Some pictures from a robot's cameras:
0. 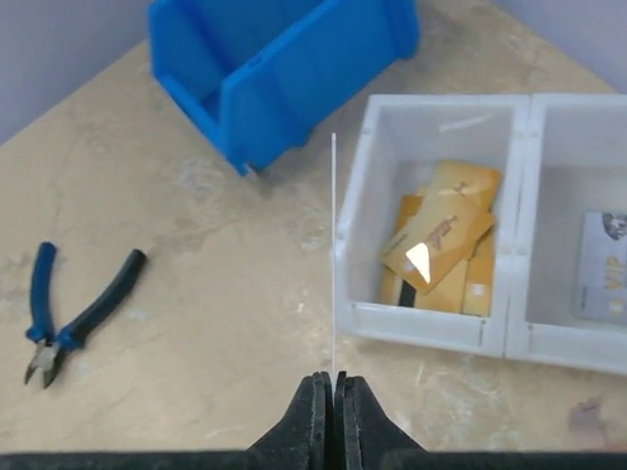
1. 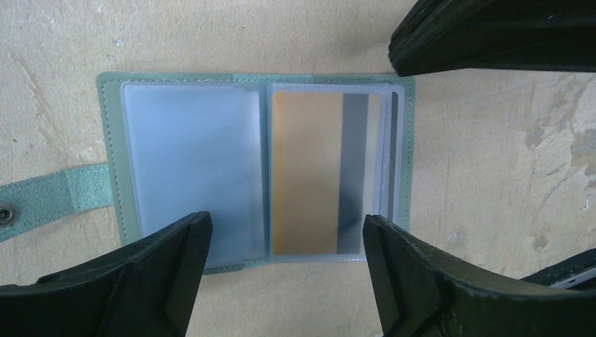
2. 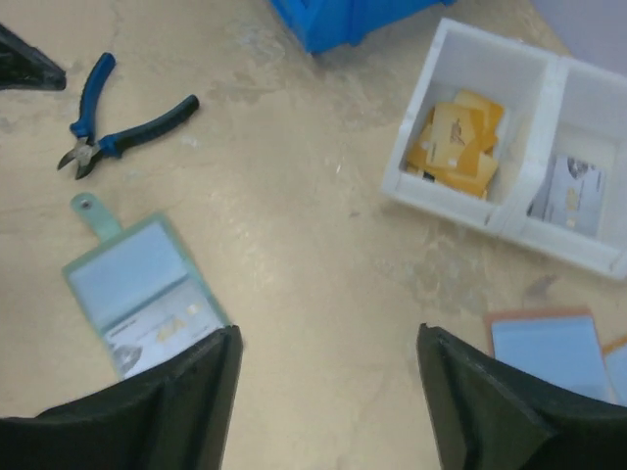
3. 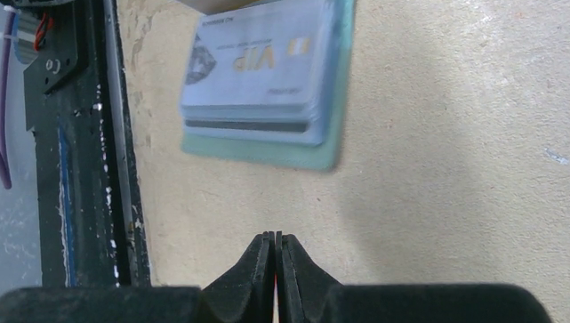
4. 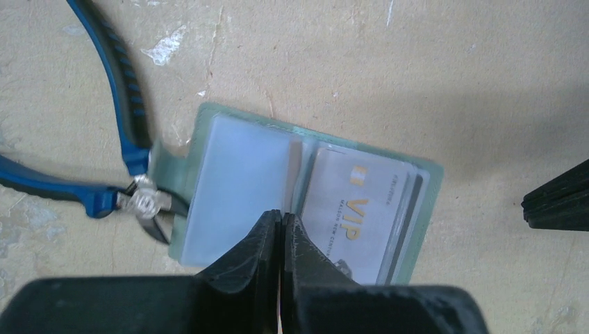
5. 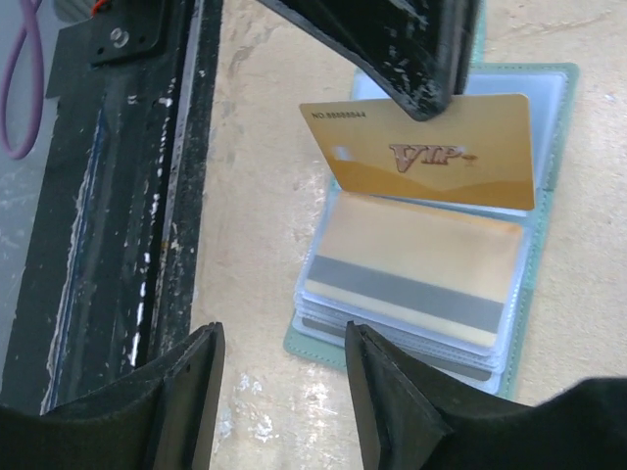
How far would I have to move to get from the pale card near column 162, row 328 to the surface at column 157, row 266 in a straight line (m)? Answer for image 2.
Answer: 0.058 m.
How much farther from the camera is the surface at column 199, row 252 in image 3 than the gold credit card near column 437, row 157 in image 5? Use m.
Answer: 0.075 m.
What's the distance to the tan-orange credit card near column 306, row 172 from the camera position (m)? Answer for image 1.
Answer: 0.155 m.
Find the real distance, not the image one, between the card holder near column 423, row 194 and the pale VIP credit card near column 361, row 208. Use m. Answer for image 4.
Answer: 0.045 m.
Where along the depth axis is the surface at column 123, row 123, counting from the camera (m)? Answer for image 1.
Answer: 0.127 m.
